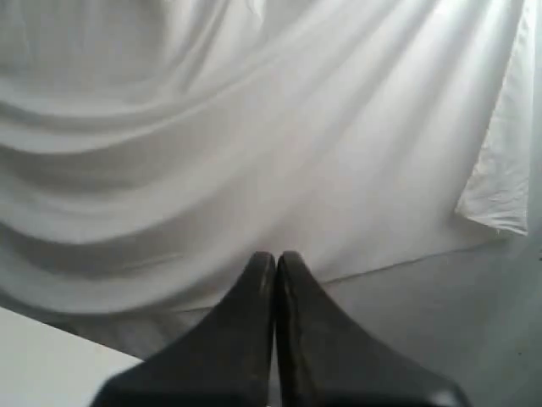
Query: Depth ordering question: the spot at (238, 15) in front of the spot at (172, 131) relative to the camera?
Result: yes
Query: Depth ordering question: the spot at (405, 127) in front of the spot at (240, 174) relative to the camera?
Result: yes
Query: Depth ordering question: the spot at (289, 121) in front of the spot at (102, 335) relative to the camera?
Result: yes
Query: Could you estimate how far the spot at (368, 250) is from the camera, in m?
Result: 1.087 m
